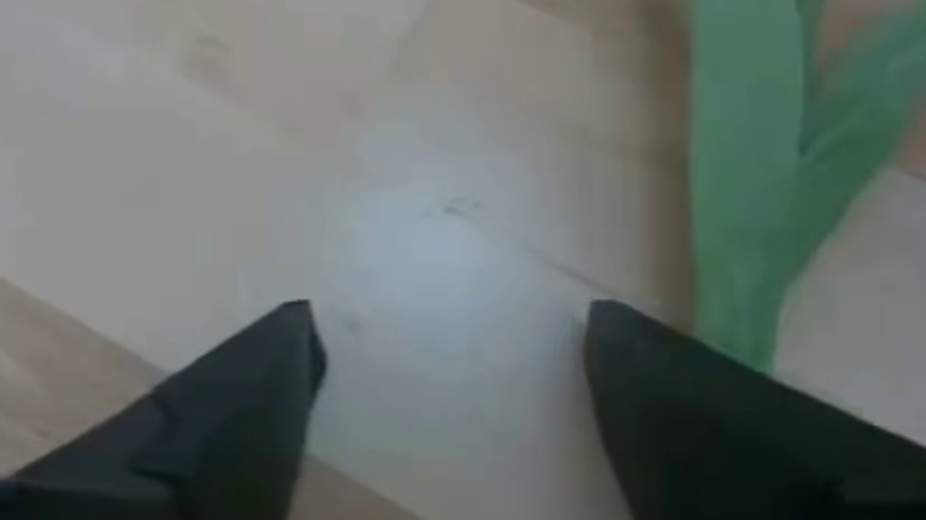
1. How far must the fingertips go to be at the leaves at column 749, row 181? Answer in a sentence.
I estimate 4.6 centimeters.
